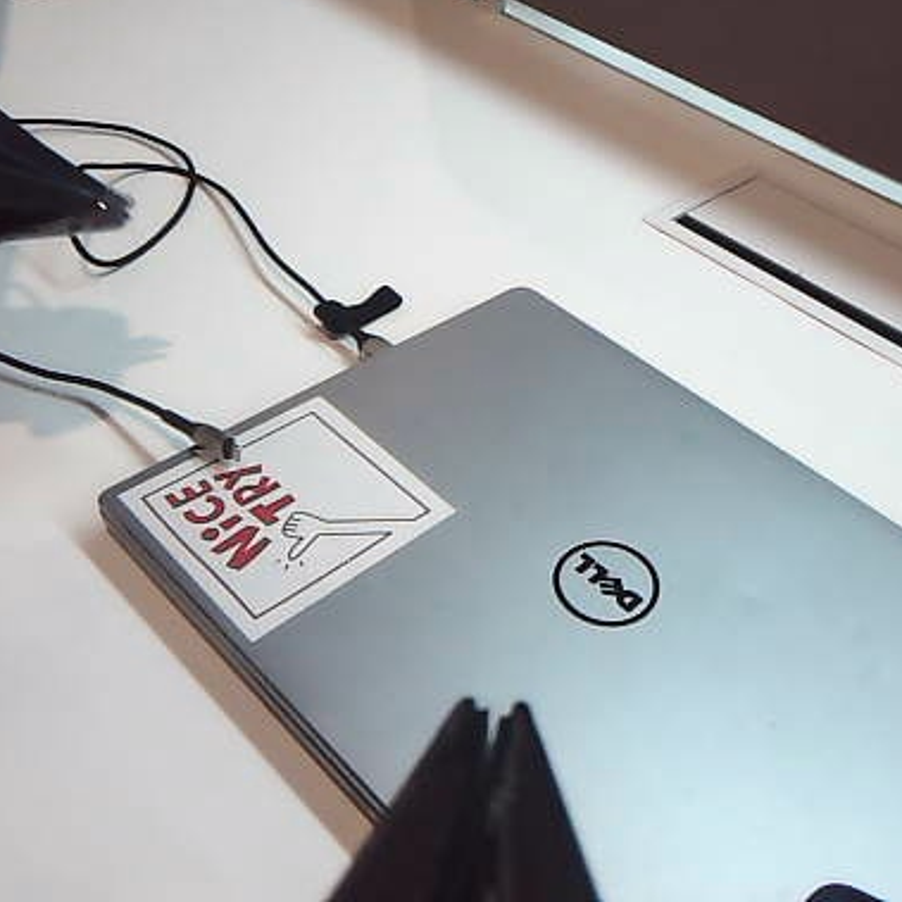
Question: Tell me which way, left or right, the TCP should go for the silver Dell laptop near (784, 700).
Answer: right

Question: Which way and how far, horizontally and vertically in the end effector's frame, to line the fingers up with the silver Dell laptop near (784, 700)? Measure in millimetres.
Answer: right 69 and down 225

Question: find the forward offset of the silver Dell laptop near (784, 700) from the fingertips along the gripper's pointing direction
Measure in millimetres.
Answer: 192

